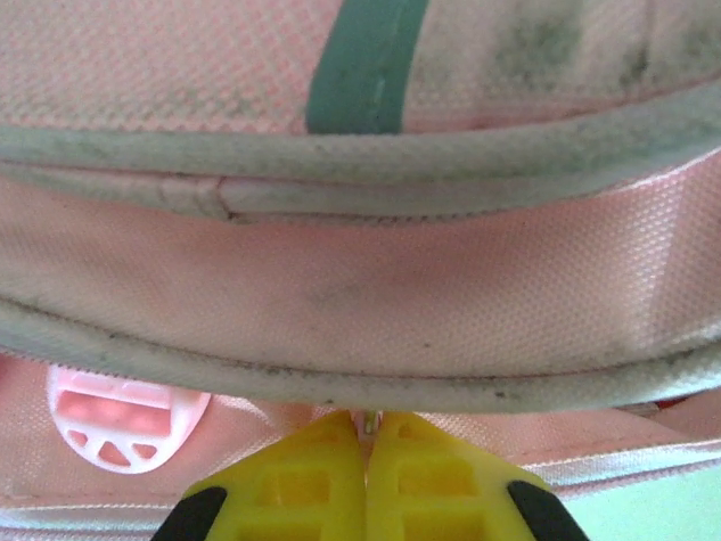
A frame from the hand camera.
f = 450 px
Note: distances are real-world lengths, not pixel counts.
Distance between the point at <437, 301> and the point at <557, 402> please
2.4 cm

What is the depth value of the point at <189, 246>?
7.0 cm

distance camera the point at <326, 330>
7.0 cm

